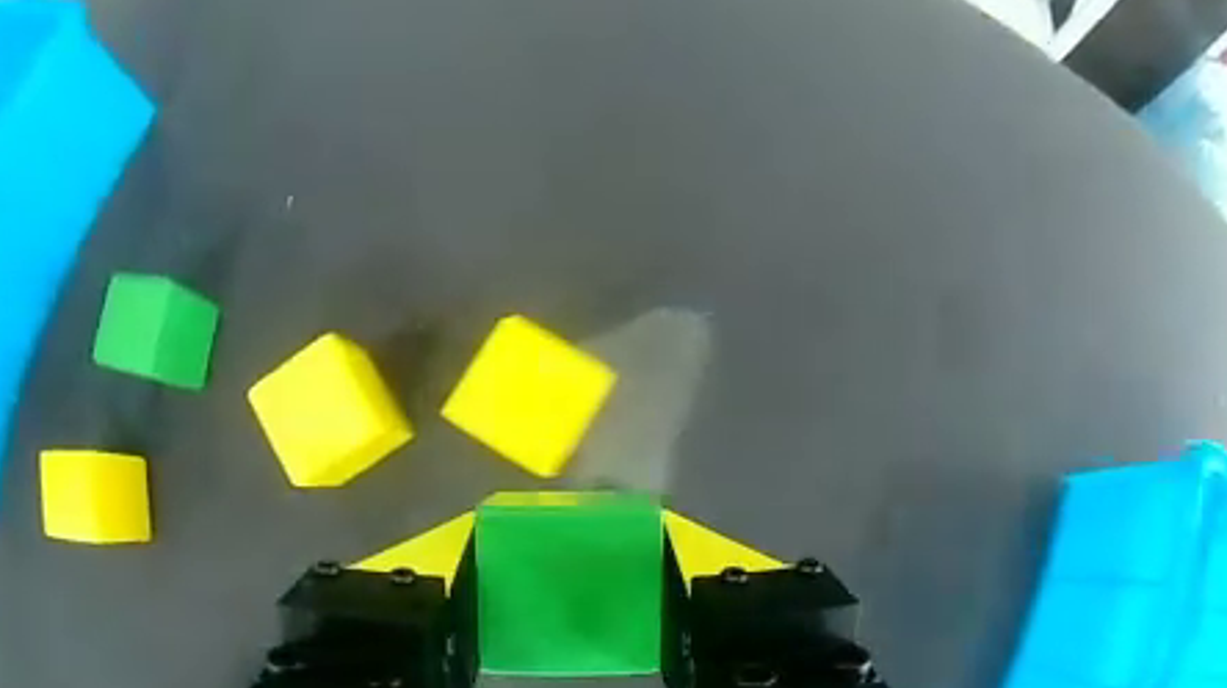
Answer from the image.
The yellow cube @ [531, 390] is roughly 32 mm across.
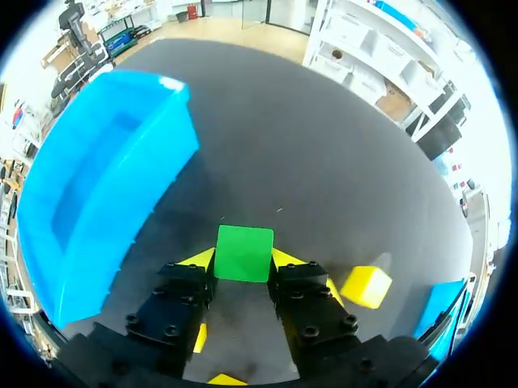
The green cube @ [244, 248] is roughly 30 mm across.
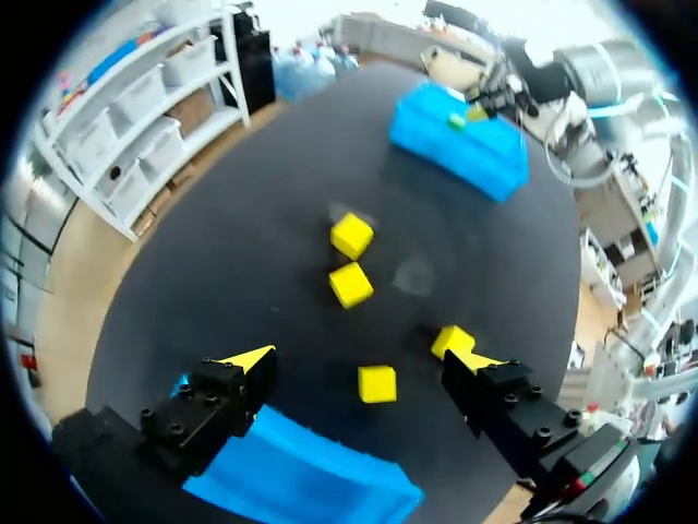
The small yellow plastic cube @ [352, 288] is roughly 33 mm across.
